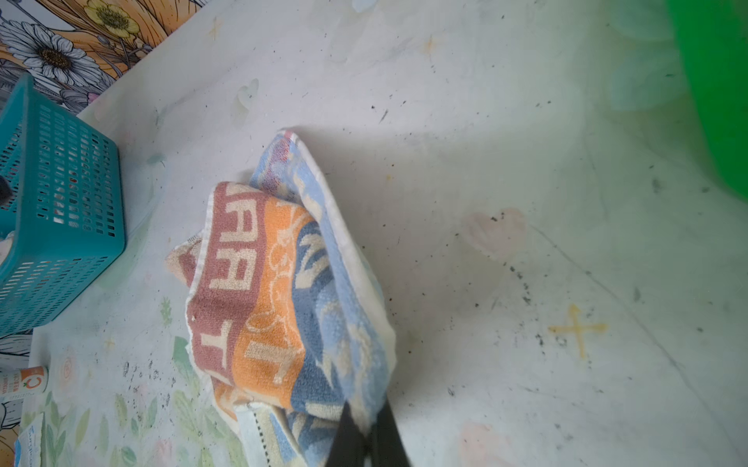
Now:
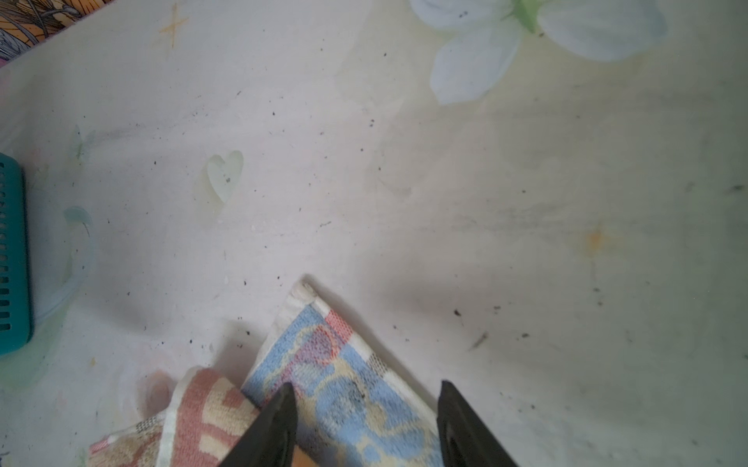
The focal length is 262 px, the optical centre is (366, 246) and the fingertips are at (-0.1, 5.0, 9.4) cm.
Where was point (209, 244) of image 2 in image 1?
[240, 136]
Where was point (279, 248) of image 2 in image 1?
[281, 118]
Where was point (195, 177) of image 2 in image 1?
[231, 103]
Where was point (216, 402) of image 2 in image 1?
[233, 186]
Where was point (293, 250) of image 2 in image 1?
[289, 116]
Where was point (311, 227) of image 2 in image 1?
[298, 100]
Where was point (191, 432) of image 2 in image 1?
[221, 205]
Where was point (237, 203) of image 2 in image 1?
[256, 106]
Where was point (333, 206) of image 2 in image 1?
[308, 84]
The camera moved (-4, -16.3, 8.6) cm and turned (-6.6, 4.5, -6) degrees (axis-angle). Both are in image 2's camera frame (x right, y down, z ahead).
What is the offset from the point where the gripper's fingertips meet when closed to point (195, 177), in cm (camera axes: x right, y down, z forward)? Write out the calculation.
In image 1: (231, 103)
Lens distortion: small, but non-square pixels can throw off triangulation
Depth ≈ 18.9 cm
Right of the camera ≈ -12.4 cm
Down from the camera ≈ -4.7 cm
Offset = (right, down, depth) - fingertips = (-12.4, -4.7, 18.9) - (-0.1, 5.0, 9.4) = (-12.3, -9.7, 9.5) cm
If I closed now, would that point be between the fingertips? no
